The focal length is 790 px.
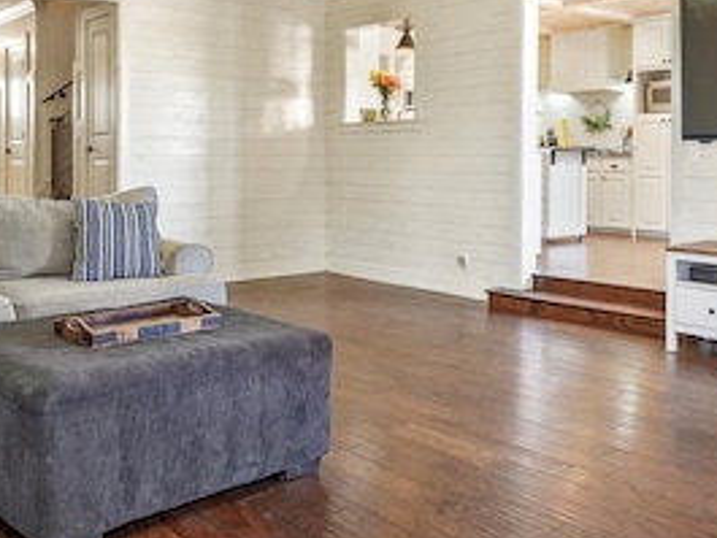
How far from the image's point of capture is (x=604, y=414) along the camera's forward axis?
11.2 feet

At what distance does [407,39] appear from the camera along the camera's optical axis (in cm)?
655

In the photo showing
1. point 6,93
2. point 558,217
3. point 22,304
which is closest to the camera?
point 22,304

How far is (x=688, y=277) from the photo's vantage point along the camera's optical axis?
14.7ft

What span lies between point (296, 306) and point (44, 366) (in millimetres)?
3541

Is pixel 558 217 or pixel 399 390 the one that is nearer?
pixel 399 390

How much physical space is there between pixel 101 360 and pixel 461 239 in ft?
13.8

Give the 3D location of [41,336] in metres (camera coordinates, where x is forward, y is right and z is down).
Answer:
(2.76, -1.05, 0.21)

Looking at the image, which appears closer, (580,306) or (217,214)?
(580,306)

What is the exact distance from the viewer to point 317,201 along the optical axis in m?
7.57

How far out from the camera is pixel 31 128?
848 centimetres

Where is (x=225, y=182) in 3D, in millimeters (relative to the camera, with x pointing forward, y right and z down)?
(6970, -1147, -788)

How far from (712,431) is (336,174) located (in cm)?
480

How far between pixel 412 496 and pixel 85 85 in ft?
17.6

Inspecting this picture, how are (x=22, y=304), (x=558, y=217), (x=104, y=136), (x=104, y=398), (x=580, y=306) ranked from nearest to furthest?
(x=104, y=398), (x=22, y=304), (x=580, y=306), (x=104, y=136), (x=558, y=217)

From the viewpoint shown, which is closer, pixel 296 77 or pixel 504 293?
pixel 504 293

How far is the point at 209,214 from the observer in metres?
6.91

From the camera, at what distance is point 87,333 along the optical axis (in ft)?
8.63

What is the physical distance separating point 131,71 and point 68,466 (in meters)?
4.67

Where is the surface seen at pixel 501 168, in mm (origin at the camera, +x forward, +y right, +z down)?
(5903, 1103, -779)

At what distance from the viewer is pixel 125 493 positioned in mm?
2399

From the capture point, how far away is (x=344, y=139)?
733 centimetres

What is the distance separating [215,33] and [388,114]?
1.67 metres
